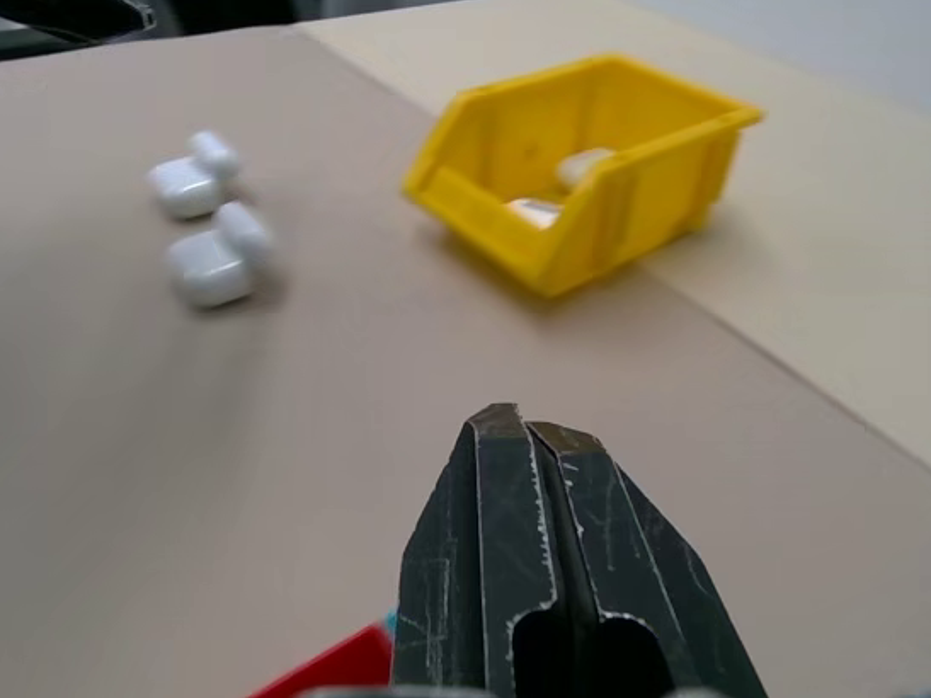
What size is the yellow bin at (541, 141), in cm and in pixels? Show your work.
Physical size ≈ 16.2 cm
Opposite edges: (457, 95), (697, 228)
Apparent size = √((697 − 457)² + (228 − 95)²) = 274 px
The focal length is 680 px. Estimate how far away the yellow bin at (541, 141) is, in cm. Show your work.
Distance = focal length × physical size ÷ apparent size = 680 × 16.2 ÷ 274 = 40.2 cm
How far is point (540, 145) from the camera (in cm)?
42.0
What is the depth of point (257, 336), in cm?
33.0
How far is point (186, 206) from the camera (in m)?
0.394
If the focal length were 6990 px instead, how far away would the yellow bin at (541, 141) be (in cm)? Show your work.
Distance = focal length × physical size ÷ apparent size = 6990 × 16.2 ÷ 274 = 413.3 cm
